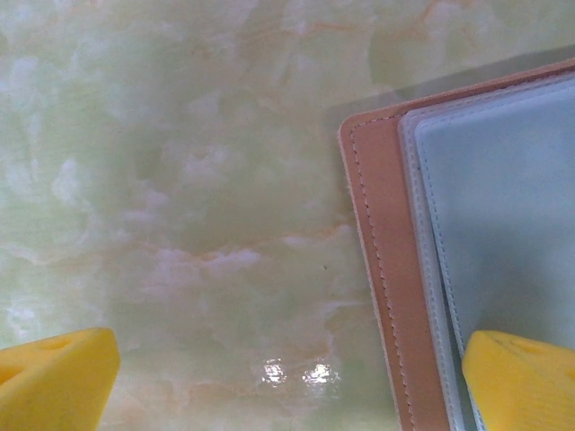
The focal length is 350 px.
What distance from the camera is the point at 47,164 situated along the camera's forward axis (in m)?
0.120

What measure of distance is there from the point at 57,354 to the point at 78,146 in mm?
71

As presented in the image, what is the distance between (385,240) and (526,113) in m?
0.045

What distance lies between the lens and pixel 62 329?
0.403ft

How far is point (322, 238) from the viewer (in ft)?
0.345

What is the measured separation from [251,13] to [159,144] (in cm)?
4.9

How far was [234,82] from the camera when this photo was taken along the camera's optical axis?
10.7 cm

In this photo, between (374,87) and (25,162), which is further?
(25,162)

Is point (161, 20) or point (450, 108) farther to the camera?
point (161, 20)

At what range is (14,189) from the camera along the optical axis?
0.123 metres

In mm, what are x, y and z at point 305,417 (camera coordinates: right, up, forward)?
(5, -63, 109)

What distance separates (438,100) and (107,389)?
0.114 metres

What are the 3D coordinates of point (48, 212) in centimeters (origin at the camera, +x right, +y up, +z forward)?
(-8.3, 0.1, 12.1)

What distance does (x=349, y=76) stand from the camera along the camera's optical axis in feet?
0.332

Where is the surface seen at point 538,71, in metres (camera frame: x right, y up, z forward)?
(0.065, 0.037, 0.090)

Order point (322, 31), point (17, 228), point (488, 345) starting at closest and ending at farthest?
point (488, 345)
point (322, 31)
point (17, 228)

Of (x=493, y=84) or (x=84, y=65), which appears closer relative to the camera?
(x=493, y=84)

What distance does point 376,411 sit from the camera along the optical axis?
10.5 centimetres

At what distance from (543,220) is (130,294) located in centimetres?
12.2

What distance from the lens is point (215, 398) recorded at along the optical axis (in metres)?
0.114

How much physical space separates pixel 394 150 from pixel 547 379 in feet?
0.189

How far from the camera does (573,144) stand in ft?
0.273

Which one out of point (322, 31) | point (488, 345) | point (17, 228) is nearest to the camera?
point (488, 345)
